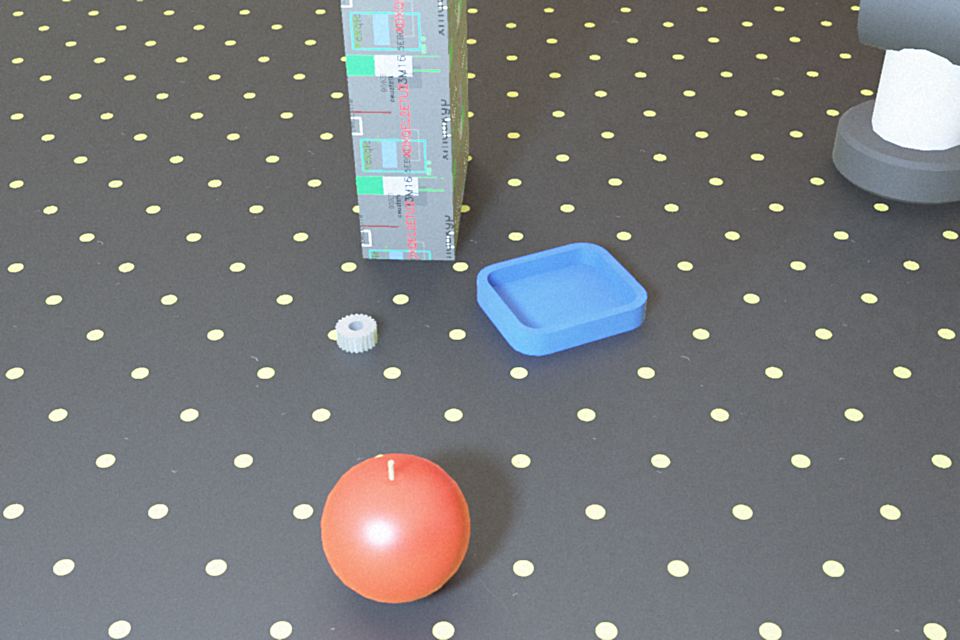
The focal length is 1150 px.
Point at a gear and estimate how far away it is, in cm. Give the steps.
Pixel: (356, 333)
Edge pixels: (336, 333), (376, 333)
Size in pixels = 376 - 336 = 40 px
Physical size ≈ 2.5 cm
Depth = focal length · physical size / size in pixels = 1150 · 2.5 / 40 = 71.9 cm
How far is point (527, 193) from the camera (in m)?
0.892
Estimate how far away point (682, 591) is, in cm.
57.6
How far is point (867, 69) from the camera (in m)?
1.066
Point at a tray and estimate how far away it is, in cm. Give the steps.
Pixel: (560, 298)
Edge pixels: (489, 317), (634, 279)
Size in pixels = √((634 - 489)² + (317 - 279)²) = 150 px
Physical size ≈ 10.1 cm
Depth = focal length · physical size / size in pixels = 1150 · 10.1 / 150 = 77.4 cm
